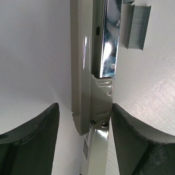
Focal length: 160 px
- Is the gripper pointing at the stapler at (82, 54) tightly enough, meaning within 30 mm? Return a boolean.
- False
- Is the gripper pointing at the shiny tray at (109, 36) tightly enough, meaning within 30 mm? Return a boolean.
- False
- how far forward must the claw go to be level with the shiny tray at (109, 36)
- 1.4 cm
